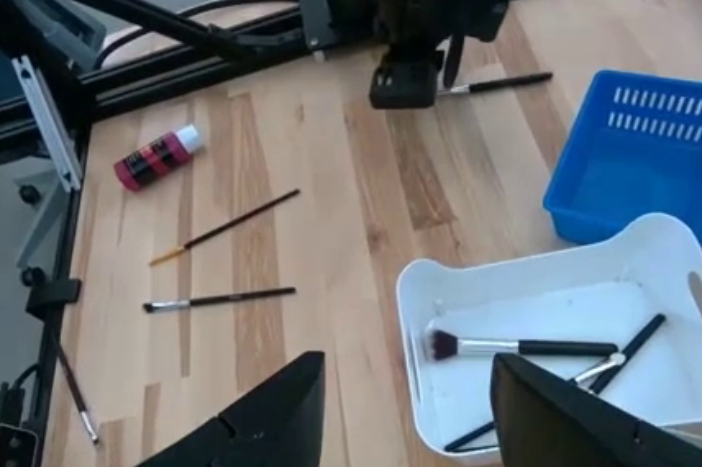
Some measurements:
### Euclidean distance, fingertips → the paintbrush near x=448, y=346? Give it in meters. Just the number.
0.311

